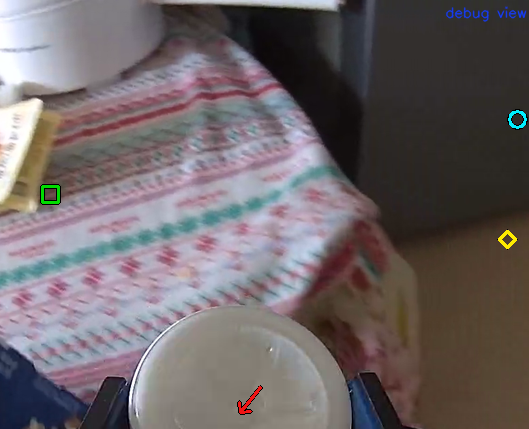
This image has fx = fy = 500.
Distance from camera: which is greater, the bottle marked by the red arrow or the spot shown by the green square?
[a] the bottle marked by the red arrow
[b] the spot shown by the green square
b
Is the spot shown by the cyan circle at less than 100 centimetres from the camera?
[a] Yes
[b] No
a
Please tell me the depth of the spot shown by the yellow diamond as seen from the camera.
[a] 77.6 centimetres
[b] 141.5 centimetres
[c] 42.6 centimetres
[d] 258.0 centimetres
a
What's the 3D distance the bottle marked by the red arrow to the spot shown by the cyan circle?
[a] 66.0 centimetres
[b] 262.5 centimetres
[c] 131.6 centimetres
a
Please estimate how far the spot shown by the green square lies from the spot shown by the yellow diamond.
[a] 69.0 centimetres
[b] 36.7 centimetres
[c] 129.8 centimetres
a
